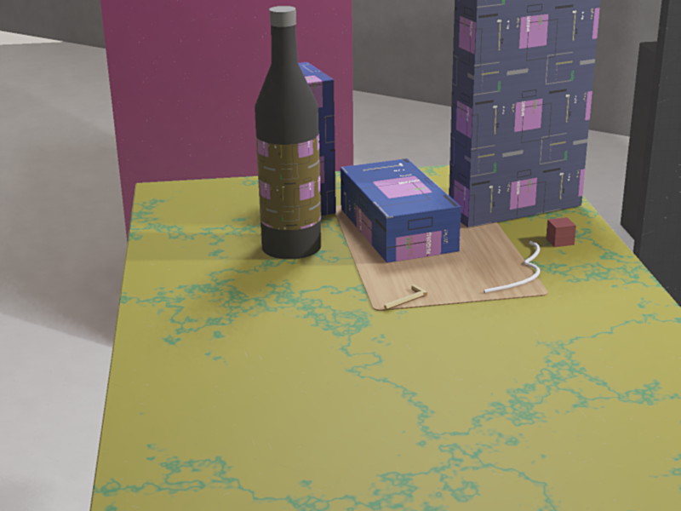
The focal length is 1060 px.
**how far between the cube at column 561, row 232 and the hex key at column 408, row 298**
About 0.8 feet

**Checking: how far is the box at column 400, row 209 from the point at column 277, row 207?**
About 0.5 feet

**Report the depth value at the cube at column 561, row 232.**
About 4.4 feet

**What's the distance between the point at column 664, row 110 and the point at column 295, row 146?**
About 5.2 feet

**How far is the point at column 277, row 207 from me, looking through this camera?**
About 4.2 feet

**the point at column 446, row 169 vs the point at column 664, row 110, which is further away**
The point at column 664, row 110

